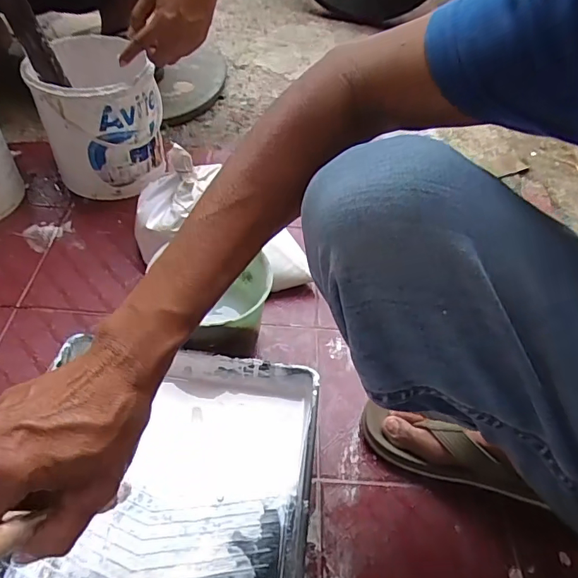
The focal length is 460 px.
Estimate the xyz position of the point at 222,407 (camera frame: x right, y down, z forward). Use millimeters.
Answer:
(-72, 128, 504)

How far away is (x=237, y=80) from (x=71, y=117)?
59.8cm

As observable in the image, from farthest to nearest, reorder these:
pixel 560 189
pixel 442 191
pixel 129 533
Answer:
pixel 560 189, pixel 129 533, pixel 442 191

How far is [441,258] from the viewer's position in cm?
21.8

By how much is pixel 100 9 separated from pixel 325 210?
1158 mm

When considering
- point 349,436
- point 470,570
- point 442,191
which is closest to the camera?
point 442,191

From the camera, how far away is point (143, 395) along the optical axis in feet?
0.844

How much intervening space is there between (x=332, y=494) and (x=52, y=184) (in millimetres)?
688

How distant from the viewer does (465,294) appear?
223 mm

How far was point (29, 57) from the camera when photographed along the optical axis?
2.093 ft

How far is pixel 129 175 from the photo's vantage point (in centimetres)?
74.8

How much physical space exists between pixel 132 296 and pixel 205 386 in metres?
0.280

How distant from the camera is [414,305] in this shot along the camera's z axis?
9.04 inches

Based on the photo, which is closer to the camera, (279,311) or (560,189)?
(279,311)

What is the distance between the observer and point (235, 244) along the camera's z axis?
27.8 cm

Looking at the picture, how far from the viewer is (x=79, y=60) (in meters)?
0.764

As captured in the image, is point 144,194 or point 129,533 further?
point 144,194

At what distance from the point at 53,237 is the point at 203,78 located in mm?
559

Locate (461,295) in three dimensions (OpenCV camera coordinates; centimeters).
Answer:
(8.4, 0.3, 22.4)

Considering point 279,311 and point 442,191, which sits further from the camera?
point 279,311

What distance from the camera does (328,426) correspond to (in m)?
0.547

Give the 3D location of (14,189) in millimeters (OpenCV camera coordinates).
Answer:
(-434, -158, 734)

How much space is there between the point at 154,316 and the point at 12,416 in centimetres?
8.3
